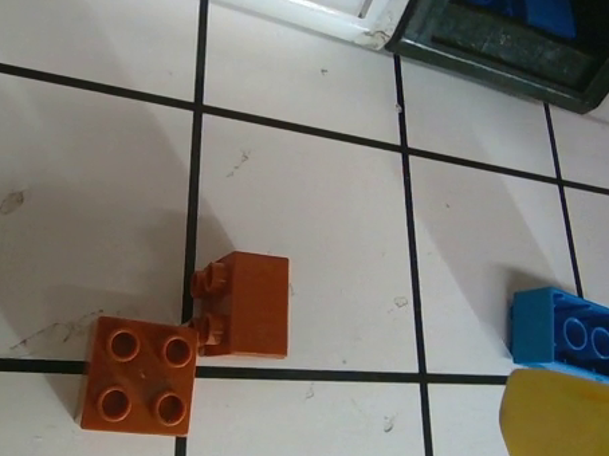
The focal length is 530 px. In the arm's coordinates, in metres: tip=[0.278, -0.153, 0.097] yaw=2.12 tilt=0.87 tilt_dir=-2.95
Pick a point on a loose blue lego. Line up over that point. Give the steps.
Loose blue lego: pixel (569, 334)
Where the gripper would land: (146, 391)
Error right in the picture ≈ 0.183 m
Error up in the picture ≈ 0.022 m
Picture right, in the arm's axes = (cos(yaw), sin(yaw)) = (cos(2.12), sin(2.12)) = (-0.522, 0.853)
Picture up, in the arm's axes = (-sin(yaw), cos(yaw)) = (-0.853, -0.522)
Move = error right × picture right + error up × picture up = 0.183 × (-0.522, 0.853) + 0.022 × (-0.853, -0.522) = (-0.114, 0.145) m
Goal = tip + move = (0.278, -0.153) + (-0.114, 0.145) = (0.164, -0.008) m
Length of the move = √((-0.114)² + 0.145²) = 0.184 m
Already lined up (within 0.02 m)? 0.184 ≥ 0.02, so no
